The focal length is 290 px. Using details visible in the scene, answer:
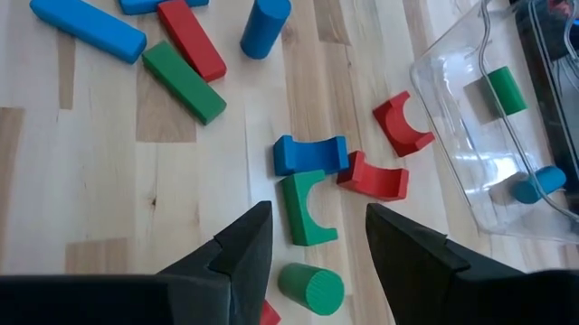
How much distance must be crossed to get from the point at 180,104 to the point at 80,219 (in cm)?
11.5

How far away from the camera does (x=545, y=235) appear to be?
378 millimetres

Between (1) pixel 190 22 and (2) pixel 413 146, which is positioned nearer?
(1) pixel 190 22

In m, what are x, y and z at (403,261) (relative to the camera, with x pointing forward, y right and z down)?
(0.075, 0.027, 0.025)

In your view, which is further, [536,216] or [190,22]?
[536,216]

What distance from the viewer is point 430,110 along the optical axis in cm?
35.5

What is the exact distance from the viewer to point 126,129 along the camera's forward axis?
231 millimetres

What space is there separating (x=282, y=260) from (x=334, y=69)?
0.671 feet

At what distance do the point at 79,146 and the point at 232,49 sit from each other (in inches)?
6.08

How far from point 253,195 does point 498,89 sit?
35.2 centimetres

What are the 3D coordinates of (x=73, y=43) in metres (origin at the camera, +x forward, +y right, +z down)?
(0.231, -0.179, -0.096)

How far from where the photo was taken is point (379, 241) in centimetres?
9.1

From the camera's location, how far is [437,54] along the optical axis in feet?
1.246

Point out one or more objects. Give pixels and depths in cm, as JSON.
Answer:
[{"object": "green cylinder", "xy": [310, 289], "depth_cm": 19.4}]

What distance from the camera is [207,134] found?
253 mm

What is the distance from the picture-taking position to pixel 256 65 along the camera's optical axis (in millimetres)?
284

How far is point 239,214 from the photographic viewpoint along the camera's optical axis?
248 millimetres

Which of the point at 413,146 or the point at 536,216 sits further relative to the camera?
the point at 536,216
